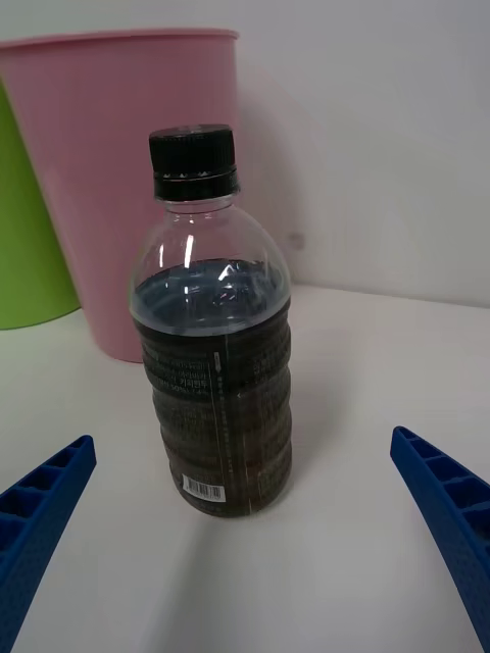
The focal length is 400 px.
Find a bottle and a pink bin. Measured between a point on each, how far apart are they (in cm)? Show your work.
Bottle: pixel (209, 304), depth ~ 14.6 cm
Pink bin: pixel (86, 120), depth ~ 22.2 cm
Gap in the image plane ~ 13.1 cm
Depth gap = 22.2 - 14.6 = 7.6 cm
Straight-line distance = sqrt(gap in the image plane**2 + depth gap**2) = sqrt(13.1**2 + 7.6**2) = 15.1 cm
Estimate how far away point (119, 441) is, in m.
0.259
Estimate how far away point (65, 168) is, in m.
0.242
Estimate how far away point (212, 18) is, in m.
0.324
